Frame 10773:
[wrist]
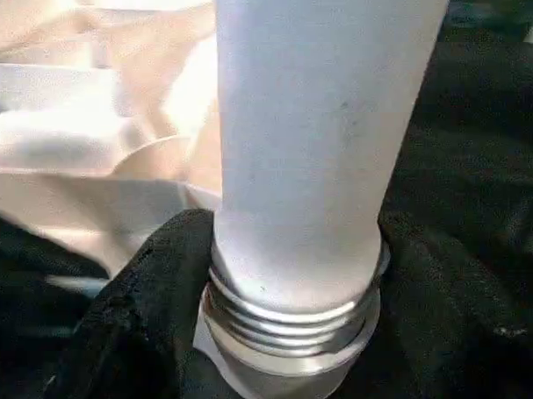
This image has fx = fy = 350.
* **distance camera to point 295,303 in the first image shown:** 8 cm.
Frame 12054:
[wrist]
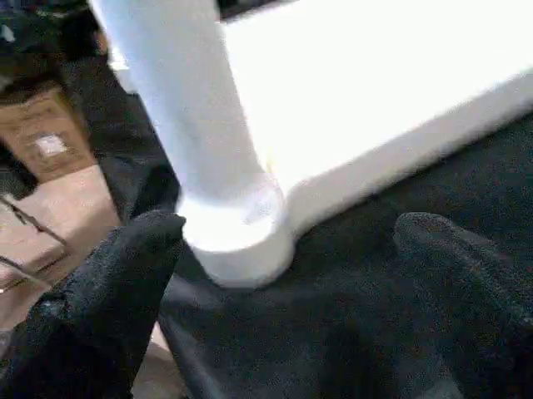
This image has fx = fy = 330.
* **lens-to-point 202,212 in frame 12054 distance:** 16 cm.
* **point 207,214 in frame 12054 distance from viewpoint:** 16 cm.
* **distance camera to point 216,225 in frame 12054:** 16 cm.
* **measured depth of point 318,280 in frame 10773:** 8 cm.
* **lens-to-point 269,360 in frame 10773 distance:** 9 cm.
